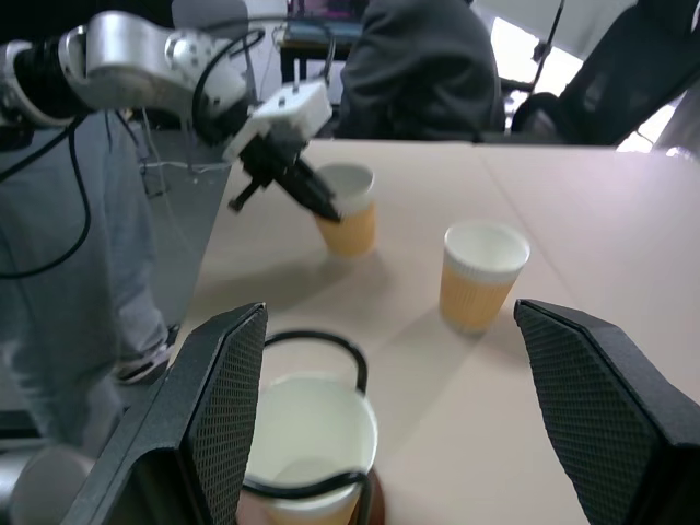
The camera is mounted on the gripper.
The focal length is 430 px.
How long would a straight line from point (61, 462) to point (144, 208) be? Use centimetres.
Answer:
57.8 centimetres
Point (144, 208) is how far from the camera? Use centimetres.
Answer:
86.3 centimetres
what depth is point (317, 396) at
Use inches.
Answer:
9.4 inches
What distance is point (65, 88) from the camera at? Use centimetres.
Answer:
34.1 centimetres
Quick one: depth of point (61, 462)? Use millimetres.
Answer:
384 millimetres
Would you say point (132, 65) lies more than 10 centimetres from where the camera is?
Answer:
yes
